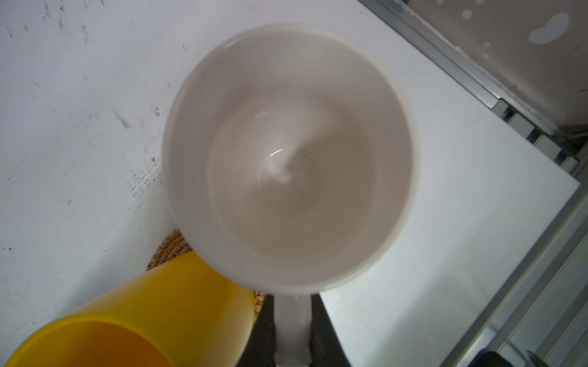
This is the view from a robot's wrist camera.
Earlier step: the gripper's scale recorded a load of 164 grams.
Prompt: how much further does the gripper need to advance to be level with the rattan coaster seen at (169, 251)
Measure in cm. Answer in JSON.
Response: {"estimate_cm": 7.0}

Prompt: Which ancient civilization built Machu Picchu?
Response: The Inca civilization built Machu Picchu.

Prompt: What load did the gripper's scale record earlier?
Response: 164 grams

Prompt: Should the hand be moved left or right to match up with the rattan coaster seen at (169, 251)? Answer in JSON.
Response: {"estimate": "left"}

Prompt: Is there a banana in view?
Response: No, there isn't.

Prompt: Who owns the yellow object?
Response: Can't tell from the photo.

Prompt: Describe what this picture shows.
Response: A white, round, hollow object is held by dark gripper fingers above a white surface, with a yellow cup-like object on something brown and woven nearby and metal bars at the right.

